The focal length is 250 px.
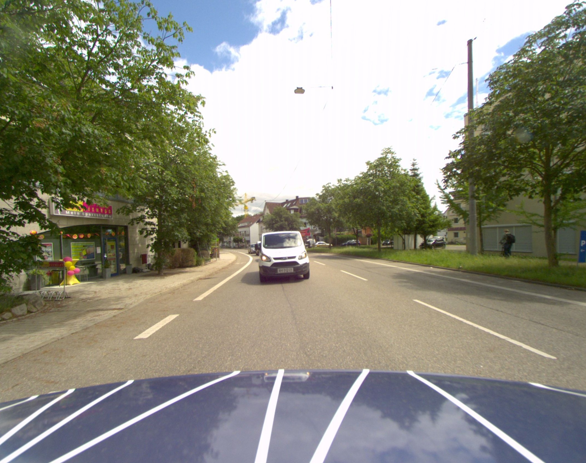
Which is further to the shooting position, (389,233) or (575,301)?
(389,233)

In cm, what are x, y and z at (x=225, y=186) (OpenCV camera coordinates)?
(-410, -269, 1513)

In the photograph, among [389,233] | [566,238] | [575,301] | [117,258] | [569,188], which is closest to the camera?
[575,301]

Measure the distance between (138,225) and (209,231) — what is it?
7.97 meters

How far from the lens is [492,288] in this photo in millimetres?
8411

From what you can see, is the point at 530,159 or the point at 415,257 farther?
the point at 415,257

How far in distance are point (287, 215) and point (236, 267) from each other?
35876mm

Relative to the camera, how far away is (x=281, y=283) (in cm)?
982

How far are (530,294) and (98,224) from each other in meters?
17.8

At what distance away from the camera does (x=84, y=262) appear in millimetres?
11895

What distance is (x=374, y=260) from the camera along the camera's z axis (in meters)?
19.7

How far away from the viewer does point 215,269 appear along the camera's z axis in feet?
55.6

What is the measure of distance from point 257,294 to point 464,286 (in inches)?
280

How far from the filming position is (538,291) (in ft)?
25.7

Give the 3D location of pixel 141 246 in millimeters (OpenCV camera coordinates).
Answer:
(-9844, 987, 15850)

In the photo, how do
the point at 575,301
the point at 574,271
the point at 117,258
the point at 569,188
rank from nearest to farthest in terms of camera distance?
the point at 575,301
the point at 569,188
the point at 574,271
the point at 117,258

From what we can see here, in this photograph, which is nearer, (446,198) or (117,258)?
(117,258)

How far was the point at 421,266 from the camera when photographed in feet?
46.7

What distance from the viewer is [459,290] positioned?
8.08 m

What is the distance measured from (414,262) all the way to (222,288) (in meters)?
11.6

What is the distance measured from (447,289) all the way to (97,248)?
18.3m

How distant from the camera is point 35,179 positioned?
4.47 m

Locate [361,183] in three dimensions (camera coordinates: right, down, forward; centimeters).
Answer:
(554, -385, 2102)
